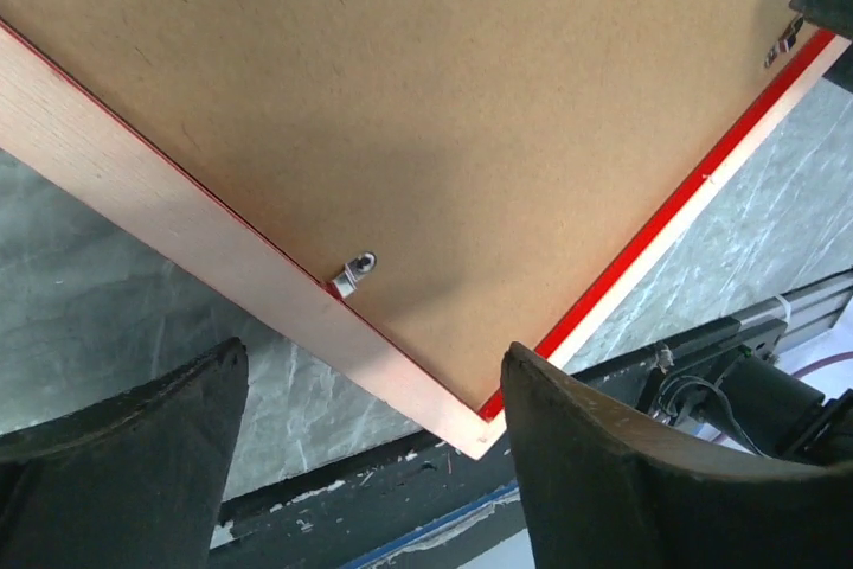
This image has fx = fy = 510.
the small metal clip near [359, 267] offset from the fingertips along pointing direction (inches): 0.8
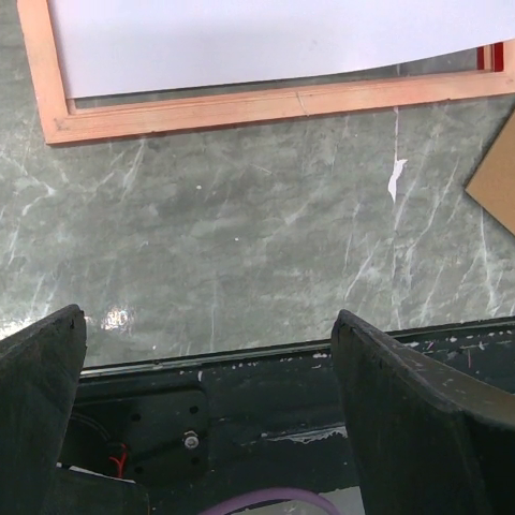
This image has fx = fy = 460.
the white sheet near [138, 45] offset from the fingertips along pointing direction (inches): 8.0
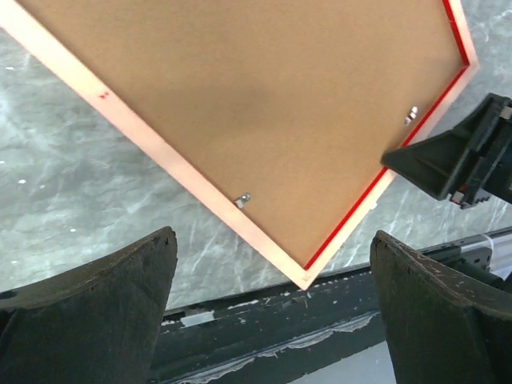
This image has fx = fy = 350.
the small metal clip near [245, 198] offset from the fingertips along pointing direction (inches): 4.1
